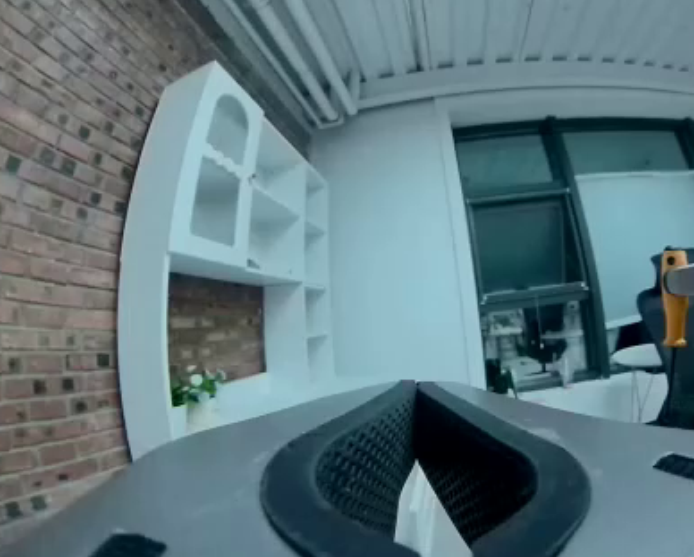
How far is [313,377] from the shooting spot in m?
1.49

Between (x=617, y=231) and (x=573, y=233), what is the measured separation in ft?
1.45

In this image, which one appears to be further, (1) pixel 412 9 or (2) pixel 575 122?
(2) pixel 575 122

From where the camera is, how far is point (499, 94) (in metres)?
1.57

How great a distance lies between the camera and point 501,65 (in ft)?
4.90

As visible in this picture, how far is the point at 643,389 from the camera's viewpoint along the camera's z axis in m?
1.00

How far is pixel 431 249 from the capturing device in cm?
165.5

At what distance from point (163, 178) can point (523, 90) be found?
2.33m

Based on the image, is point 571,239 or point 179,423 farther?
point 571,239

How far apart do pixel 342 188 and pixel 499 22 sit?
5.439 ft

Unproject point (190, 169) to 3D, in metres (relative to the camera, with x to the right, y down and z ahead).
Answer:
(-0.444, -0.287, 0.695)

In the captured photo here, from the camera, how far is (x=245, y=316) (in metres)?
1.34

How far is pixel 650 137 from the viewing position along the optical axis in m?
1.33

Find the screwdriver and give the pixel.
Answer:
(671, 301)

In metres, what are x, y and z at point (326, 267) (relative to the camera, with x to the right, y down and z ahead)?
(-0.117, -0.059, 1.549)

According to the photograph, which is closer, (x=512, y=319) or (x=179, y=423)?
(x=179, y=423)

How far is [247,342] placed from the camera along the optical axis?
4.372ft

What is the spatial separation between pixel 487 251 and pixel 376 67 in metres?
1.69
